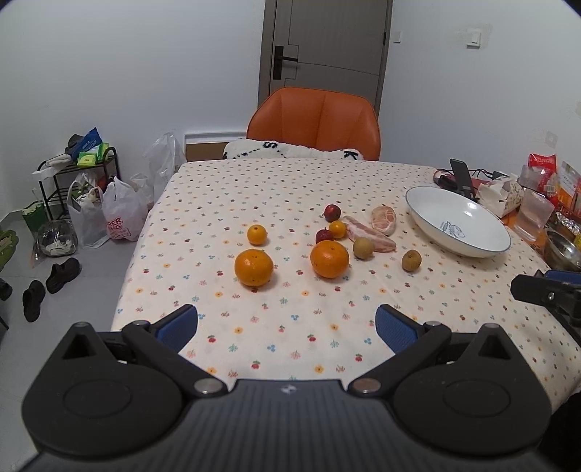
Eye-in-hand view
Operator: I need to know: is the spot at pixel (429, 150) nearer the camera than the spot at pixel (231, 198) is? True or false?
Robot: false
Operator: Is the spot at pixel (162, 119) in front of the spot at pixel (239, 170), as seen from the camera? True or false?
Robot: false
Operator: From the camera, how far is the spot at pixel (347, 237)? Give it in m. Answer in a sentence.
Robot: Looking through the camera, the spot at pixel (347, 237) is about 0.38 metres away.
Operator: what's the real distance the spot at pixel (347, 237) to the spot at pixel (173, 163)
Give it in m. Answer in a sentence.
Robot: The distance separating the spot at pixel (347, 237) and the spot at pixel (173, 163) is roughly 1.46 metres.
Operator: What is the depth value of the spot at pixel (248, 108)? Give it in m. Answer in a sentence.
Robot: The spot at pixel (248, 108) sits 1.65 metres from the camera.
Operator: Say the depth of the spot at pixel (173, 163). Give it in m. Answer in a sentence.
Robot: The range from the camera to the spot at pixel (173, 163) is 1.51 metres.
Operator: how far is it the spot at pixel (429, 150) to the spot at pixel (231, 198)
Give it in m. Answer in a sentence.
Robot: A straight line from the spot at pixel (429, 150) to the spot at pixel (231, 198) would be 1.37 metres long.
